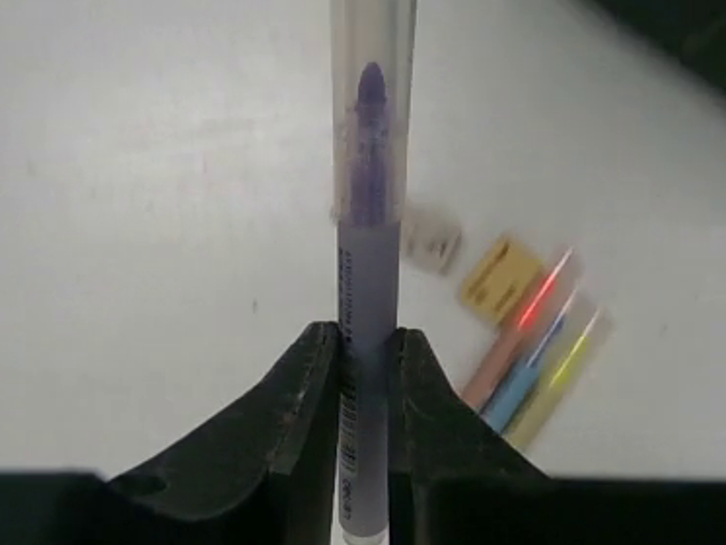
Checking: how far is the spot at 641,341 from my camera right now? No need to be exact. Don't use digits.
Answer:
three hundred nineteen millimetres
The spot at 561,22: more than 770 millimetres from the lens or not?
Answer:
no
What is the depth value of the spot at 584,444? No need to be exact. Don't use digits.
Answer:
three hundred nineteen millimetres
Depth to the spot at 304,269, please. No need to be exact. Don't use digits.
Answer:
three hundred thirty-three millimetres
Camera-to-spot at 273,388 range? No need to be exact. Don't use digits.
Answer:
one hundred nine millimetres
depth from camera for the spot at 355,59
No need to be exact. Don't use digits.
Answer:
one hundred twenty-three millimetres
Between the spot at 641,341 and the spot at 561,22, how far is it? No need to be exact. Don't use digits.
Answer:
one hundred forty-three millimetres
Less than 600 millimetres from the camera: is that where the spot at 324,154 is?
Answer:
yes
